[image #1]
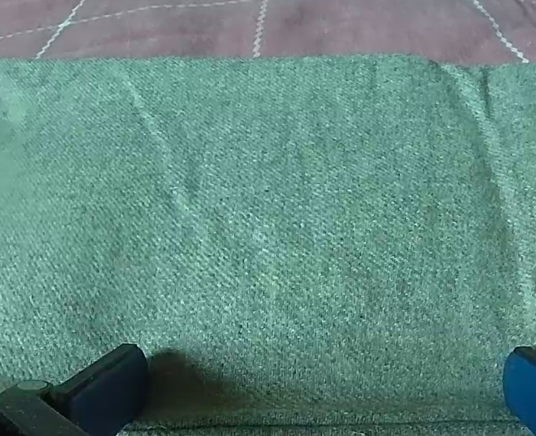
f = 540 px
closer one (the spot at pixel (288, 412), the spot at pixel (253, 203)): The spot at pixel (288, 412).
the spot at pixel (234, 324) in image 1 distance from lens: 0.153 m.
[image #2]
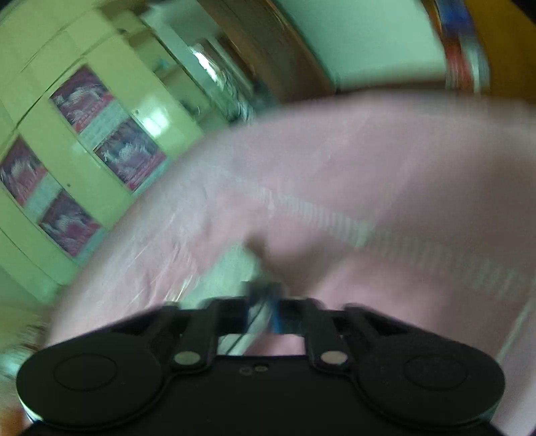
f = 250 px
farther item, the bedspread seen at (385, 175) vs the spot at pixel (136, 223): The spot at pixel (136, 223).
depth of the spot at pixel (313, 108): 0.450 m.
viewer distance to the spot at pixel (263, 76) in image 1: 0.257 m.
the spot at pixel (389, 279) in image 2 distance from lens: 0.141 m.
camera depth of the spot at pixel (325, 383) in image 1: 0.137 m.
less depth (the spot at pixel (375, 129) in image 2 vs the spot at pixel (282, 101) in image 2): The spot at pixel (375, 129) in image 2.
